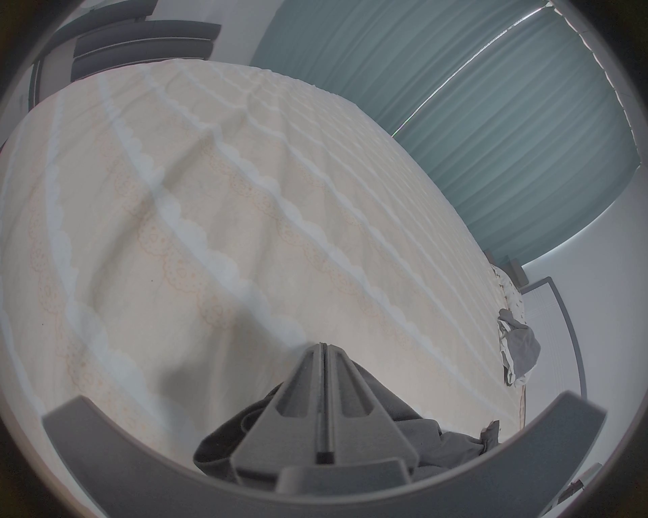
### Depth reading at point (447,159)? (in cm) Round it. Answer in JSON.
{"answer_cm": 104}

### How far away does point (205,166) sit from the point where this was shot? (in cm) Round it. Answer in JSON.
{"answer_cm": 11}

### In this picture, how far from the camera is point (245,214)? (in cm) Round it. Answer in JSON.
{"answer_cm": 12}

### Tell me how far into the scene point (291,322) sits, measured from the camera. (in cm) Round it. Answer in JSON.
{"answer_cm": 10}

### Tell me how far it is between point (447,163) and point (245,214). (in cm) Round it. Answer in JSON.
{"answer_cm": 154}

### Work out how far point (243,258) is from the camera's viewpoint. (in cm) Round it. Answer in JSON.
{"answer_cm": 10}

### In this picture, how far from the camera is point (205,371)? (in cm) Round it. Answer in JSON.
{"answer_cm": 7}

